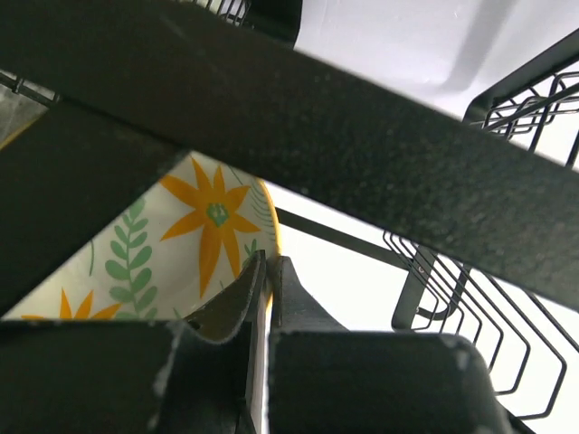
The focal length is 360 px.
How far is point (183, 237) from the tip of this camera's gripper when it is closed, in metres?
0.061

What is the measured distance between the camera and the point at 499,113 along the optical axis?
280 millimetres

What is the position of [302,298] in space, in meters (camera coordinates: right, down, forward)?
(0.004, 0.021, 0.095)

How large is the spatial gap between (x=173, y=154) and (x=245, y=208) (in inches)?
4.59

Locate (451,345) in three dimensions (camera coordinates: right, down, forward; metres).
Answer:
(0.015, 0.012, 0.033)

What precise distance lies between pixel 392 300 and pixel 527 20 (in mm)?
217

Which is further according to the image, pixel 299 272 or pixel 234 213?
pixel 299 272

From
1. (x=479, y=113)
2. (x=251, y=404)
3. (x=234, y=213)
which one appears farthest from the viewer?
(x=479, y=113)

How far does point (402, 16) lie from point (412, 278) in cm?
19.9

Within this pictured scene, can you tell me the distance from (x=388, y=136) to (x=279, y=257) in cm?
9.9

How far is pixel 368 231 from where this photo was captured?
0.297 meters

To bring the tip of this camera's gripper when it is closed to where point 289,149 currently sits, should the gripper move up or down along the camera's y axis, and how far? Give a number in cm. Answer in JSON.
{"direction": "up", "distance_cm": 2.7}

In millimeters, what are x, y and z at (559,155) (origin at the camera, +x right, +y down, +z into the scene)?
(252, -60, 325)

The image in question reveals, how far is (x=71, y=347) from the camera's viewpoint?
0.107 feet

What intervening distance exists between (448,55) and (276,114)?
0.273 metres

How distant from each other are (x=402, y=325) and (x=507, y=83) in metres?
0.201

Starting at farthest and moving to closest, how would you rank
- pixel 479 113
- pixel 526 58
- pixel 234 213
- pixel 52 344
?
pixel 479 113 → pixel 526 58 → pixel 234 213 → pixel 52 344

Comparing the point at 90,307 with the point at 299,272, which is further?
the point at 299,272

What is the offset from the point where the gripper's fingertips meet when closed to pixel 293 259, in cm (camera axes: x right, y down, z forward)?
(1.0, 1.7, 15.3)

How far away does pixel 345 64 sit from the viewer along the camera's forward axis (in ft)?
1.056

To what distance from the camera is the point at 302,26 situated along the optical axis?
0.298 meters

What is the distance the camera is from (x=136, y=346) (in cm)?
3.2

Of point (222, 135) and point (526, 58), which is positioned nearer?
point (222, 135)

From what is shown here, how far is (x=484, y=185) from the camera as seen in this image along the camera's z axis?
48 millimetres

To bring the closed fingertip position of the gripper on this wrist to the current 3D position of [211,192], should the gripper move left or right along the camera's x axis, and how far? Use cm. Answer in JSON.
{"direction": "left", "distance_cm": 3.2}

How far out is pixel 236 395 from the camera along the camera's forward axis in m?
0.061

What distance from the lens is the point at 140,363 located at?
32 millimetres
